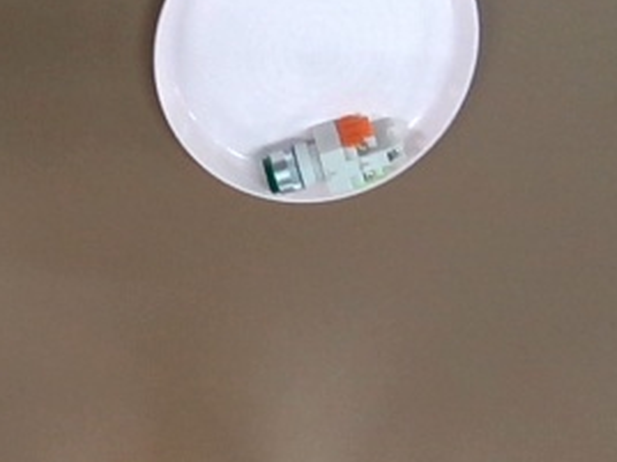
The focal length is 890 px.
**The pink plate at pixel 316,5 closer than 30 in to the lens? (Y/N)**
Y

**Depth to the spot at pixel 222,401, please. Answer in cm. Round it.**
67

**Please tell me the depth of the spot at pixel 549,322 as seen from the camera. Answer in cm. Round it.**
67

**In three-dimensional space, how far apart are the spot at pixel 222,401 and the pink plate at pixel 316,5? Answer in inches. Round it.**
12

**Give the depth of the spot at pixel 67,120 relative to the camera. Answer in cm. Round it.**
54

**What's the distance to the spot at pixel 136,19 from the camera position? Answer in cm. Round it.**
51

